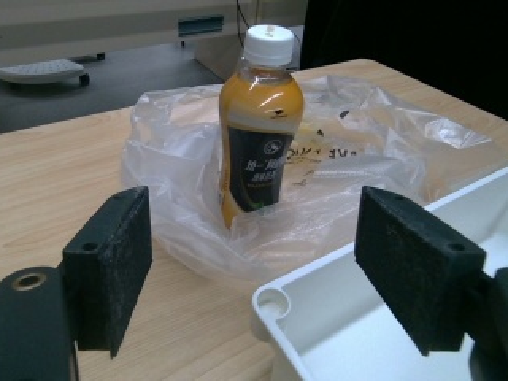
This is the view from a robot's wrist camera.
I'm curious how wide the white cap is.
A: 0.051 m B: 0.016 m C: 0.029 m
C
